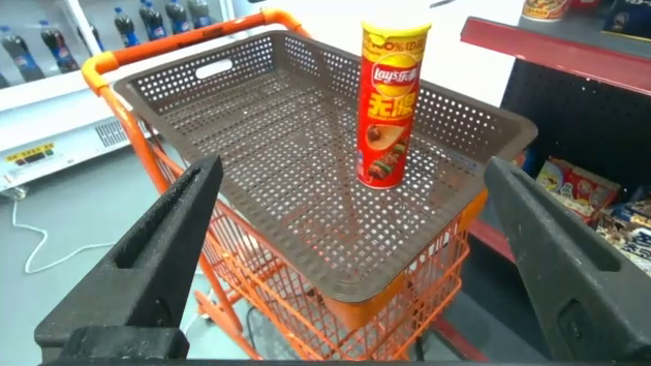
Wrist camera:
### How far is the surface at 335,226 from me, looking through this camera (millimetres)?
428 millimetres.

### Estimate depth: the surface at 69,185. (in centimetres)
147.6 centimetres.

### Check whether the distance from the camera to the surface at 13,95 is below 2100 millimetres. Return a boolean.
True

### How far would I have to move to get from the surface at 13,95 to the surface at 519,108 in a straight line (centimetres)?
167.3 centimetres.

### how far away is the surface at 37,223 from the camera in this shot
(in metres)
1.336 metres.

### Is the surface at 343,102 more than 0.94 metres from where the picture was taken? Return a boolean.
False

